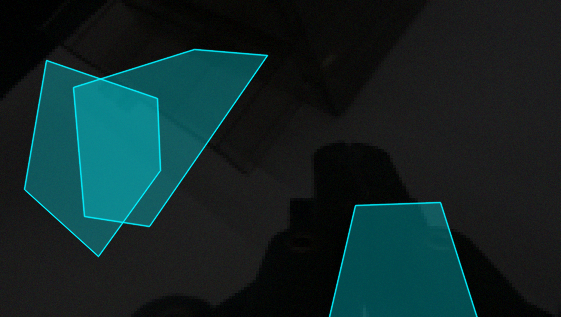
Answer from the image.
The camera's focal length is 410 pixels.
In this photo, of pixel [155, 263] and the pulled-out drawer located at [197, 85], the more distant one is the pulled-out drawer located at [197, 85].
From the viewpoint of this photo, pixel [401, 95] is 25.2 cm away.
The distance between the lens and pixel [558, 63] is 22.4 cm.
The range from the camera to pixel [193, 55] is 31.6 cm.
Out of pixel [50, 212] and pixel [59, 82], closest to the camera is pixel [50, 212].
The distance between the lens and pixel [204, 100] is 31.2 cm.
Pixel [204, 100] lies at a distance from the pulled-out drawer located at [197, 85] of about 1.8 cm.
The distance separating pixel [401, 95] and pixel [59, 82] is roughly 31.3 cm.
